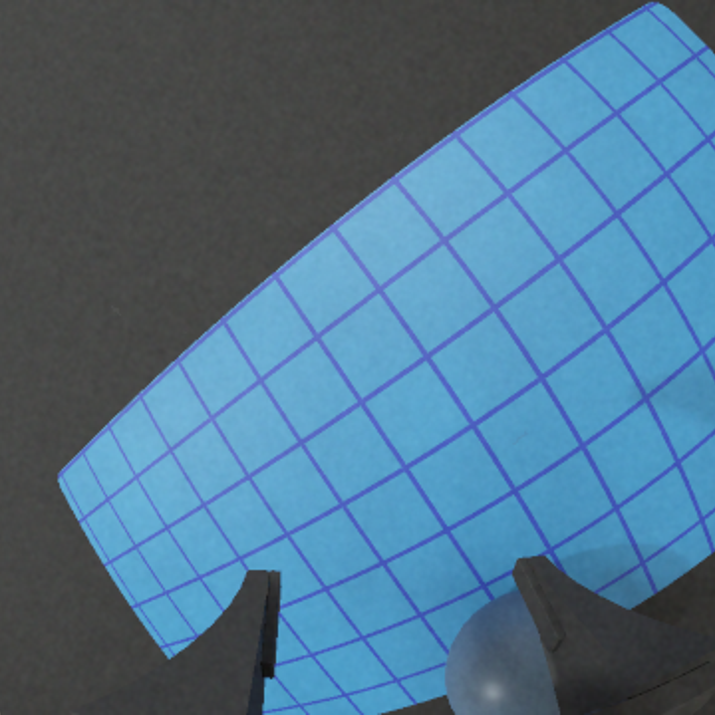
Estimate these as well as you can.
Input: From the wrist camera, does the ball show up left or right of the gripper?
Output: Right.
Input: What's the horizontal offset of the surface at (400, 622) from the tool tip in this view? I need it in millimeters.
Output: 22 mm to the right.
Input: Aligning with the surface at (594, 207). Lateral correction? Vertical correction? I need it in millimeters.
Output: 95 mm to the right and 83 mm up.
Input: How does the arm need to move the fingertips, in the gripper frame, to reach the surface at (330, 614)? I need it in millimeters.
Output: 11 mm to the left, 113 mm down and 79 mm forward.
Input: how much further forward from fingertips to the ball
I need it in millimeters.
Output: 10 mm.
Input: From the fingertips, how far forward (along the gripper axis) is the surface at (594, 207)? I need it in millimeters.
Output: 92 mm.
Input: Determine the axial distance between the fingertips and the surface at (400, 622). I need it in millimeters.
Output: 68 mm.
